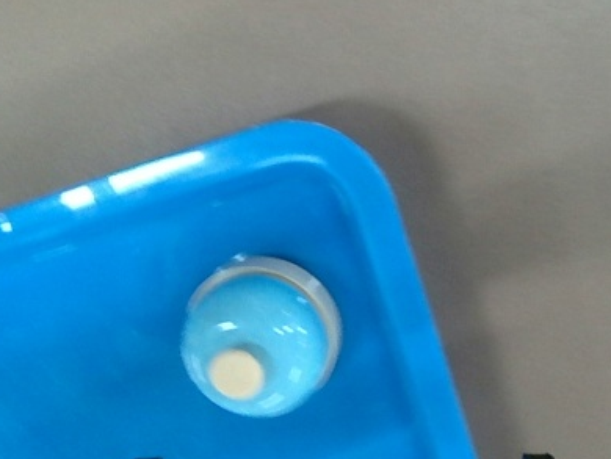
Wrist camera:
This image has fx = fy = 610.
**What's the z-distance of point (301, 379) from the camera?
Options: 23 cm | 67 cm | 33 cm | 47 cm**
23 cm

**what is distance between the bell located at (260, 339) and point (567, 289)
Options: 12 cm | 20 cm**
12 cm

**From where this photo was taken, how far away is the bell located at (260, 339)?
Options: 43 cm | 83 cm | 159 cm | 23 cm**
23 cm

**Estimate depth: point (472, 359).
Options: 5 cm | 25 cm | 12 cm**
25 cm

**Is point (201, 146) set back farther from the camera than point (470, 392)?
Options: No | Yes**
No

